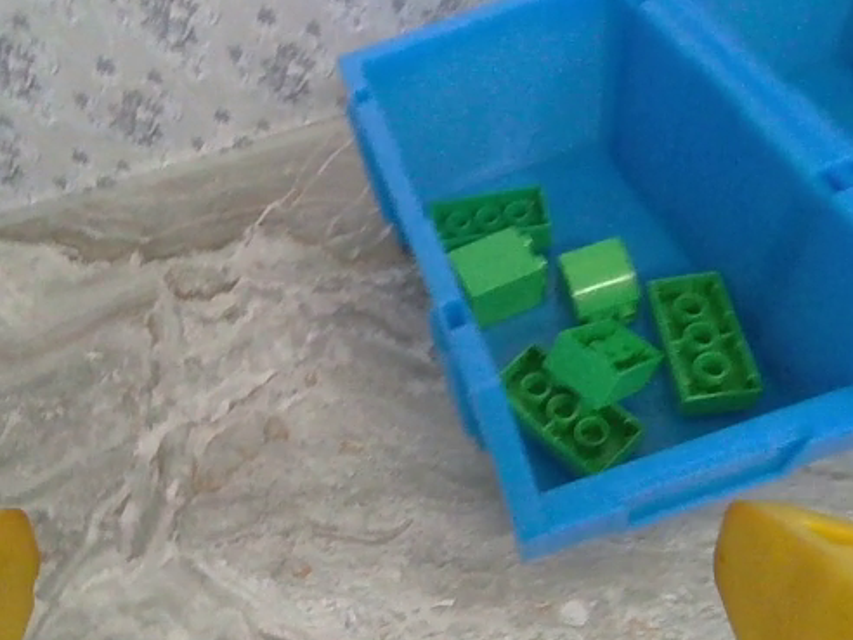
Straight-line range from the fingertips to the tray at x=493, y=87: 319 mm.
